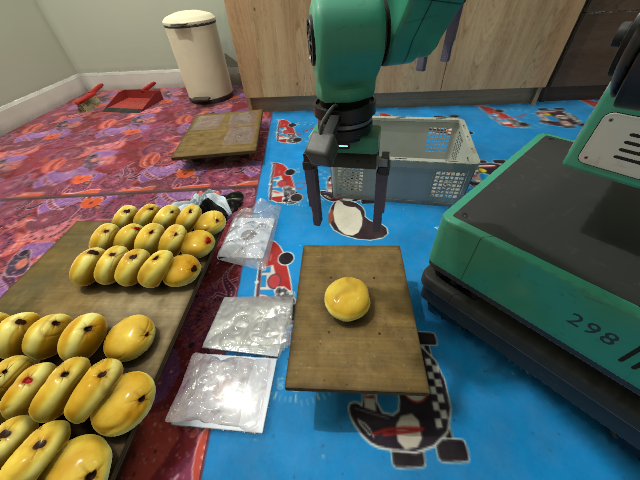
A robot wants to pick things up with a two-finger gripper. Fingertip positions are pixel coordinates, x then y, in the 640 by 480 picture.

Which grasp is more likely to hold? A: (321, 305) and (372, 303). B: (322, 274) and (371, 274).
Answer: A

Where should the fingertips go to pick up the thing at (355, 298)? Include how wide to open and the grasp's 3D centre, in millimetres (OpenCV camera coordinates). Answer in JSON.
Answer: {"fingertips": [[320, 302], [373, 303]], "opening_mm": 90, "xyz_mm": [46, 106, 478]}

